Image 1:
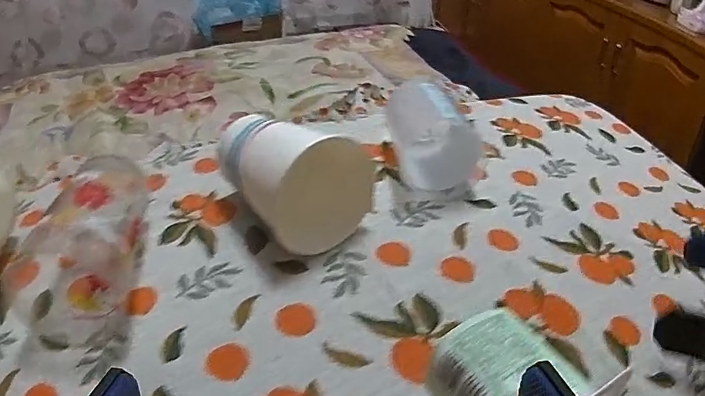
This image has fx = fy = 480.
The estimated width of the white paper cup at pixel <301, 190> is 6.5 centimeters.
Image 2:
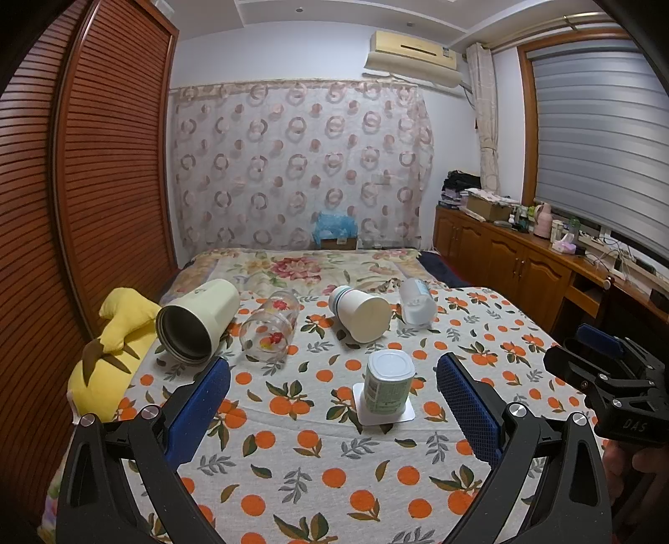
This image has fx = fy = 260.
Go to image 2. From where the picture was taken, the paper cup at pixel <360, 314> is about 34.4 centimeters away.
